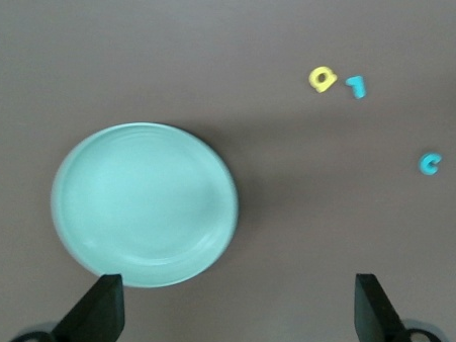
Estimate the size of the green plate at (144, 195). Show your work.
Physical size ~ 20.1 cm
Opposite edges: (52, 204), (237, 204)
Apparent size = 237 - 52 = 185 px
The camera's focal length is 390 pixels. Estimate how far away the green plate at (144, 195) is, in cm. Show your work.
Distance from the camera = focal length * physical size / apparent size = 390 * 20.1 / 185 = 42.4 cm
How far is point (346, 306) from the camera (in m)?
0.514
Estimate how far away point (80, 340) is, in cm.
11.6
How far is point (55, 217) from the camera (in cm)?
43.0
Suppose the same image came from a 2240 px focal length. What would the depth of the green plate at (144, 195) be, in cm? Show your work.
Distance from the camera = focal length * physical size / apparent size = 2240 * 20.1 / 185 = 243.4 cm
